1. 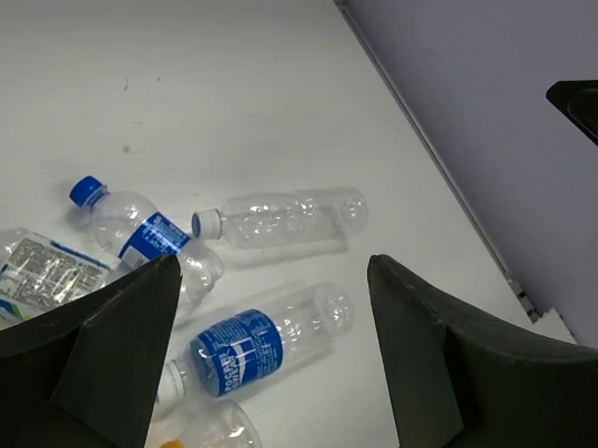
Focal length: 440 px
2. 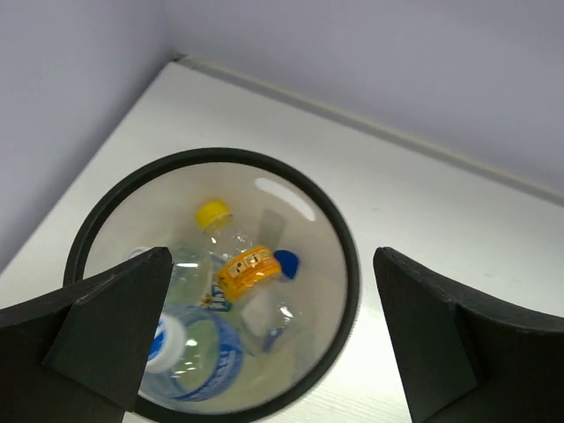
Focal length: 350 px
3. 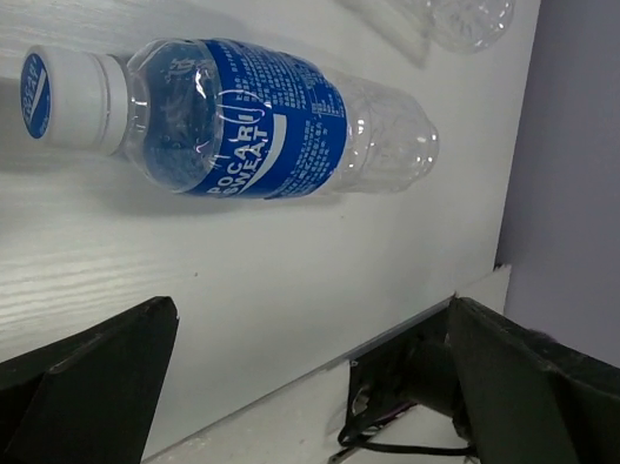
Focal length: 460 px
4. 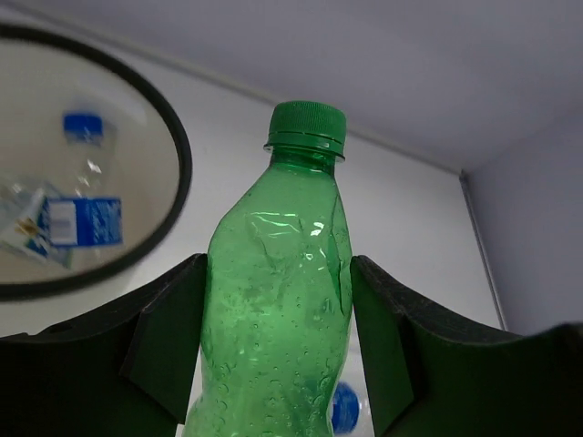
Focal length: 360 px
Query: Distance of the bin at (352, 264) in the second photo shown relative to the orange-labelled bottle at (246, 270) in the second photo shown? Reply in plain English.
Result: Estimated: 3.7 in.
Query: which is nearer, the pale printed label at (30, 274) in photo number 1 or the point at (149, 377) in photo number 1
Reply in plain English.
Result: It looks like the point at (149, 377) in photo number 1 is nearer.
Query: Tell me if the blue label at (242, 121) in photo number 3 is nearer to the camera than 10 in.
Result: yes
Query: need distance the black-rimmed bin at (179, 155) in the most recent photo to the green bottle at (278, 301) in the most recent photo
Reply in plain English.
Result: Approximately 7.4 in.
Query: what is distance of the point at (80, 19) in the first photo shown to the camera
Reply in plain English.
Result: I'd estimate 20.3 in.
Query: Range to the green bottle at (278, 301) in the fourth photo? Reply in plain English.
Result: Somewhere near 4.5 in.
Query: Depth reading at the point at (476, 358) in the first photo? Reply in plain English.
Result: It's 2.6 in away.
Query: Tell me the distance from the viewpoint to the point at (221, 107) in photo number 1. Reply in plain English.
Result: Estimated at 22.1 in.
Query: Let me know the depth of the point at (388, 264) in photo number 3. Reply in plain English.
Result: Its depth is about 15.1 in.
